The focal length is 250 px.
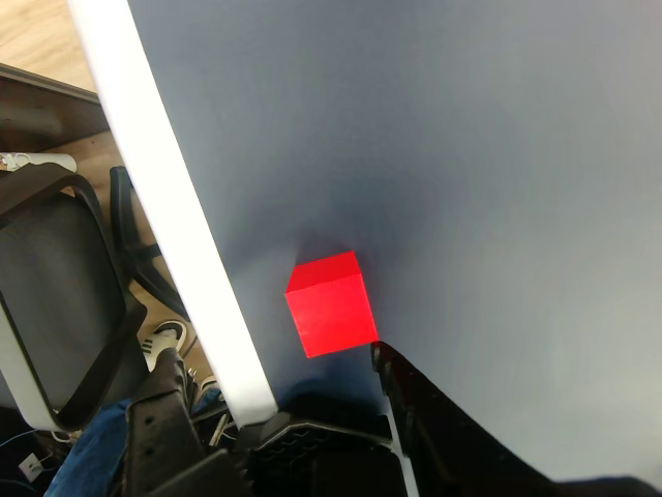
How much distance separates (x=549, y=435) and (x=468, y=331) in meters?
0.119

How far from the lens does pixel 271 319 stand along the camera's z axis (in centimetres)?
16.1

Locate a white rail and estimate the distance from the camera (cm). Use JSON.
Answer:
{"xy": [177, 207], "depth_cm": 14.3}

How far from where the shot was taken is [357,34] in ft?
0.386

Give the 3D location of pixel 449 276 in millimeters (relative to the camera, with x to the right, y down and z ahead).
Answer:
(76, 17, 153)

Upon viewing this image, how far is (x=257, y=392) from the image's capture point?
180 millimetres

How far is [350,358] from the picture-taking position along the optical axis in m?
0.170

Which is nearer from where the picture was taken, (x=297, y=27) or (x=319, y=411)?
(x=297, y=27)

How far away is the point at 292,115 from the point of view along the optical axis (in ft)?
0.422

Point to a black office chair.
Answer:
(62, 300)

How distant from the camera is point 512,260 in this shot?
0.150m

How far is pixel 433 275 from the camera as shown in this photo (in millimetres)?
153

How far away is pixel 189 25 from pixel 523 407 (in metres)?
0.305

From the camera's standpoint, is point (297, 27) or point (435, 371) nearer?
point (297, 27)

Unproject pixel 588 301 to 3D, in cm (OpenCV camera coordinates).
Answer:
(16.4, 3.3, 15.6)

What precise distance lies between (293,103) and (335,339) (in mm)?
117

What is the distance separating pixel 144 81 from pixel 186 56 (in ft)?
0.082

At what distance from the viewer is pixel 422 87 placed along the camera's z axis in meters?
0.123

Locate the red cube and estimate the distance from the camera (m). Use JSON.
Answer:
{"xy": [331, 302], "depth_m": 0.114}
